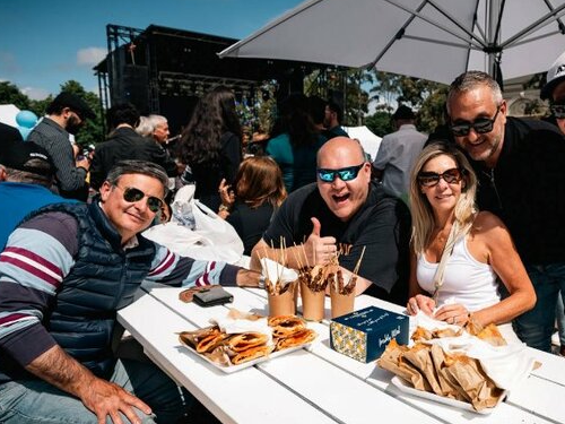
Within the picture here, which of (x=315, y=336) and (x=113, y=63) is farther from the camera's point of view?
(x=113, y=63)

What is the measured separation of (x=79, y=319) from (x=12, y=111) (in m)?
20.1

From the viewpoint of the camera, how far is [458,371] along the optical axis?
3.78 ft

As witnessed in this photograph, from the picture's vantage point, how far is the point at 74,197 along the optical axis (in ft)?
17.5

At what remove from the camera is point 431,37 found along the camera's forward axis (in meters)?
4.70

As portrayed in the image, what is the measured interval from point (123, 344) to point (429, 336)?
2117 mm

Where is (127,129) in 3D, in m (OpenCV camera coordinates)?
(-1.64, -0.89, 5.01)

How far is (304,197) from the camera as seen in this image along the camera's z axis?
2767 millimetres

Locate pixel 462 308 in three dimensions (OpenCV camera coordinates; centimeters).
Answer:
(83, 44, 177)

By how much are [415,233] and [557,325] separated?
2.62m

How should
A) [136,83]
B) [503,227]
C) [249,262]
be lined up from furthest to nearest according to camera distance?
1. [136,83]
2. [249,262]
3. [503,227]

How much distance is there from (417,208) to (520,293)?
686mm

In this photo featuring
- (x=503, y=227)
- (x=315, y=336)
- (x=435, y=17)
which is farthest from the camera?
(x=435, y=17)

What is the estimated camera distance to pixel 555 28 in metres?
4.00

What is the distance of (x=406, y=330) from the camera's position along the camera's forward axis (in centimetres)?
156

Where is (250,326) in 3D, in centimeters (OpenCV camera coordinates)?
(-12, 46, 170)

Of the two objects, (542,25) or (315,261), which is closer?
(315,261)

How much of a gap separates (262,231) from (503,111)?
2.14 m

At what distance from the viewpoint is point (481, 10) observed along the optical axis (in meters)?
4.12

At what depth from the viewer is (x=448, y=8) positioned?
405 cm

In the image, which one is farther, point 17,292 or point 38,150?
point 38,150

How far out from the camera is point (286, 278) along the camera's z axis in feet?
6.39

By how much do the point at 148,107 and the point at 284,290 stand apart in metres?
11.6
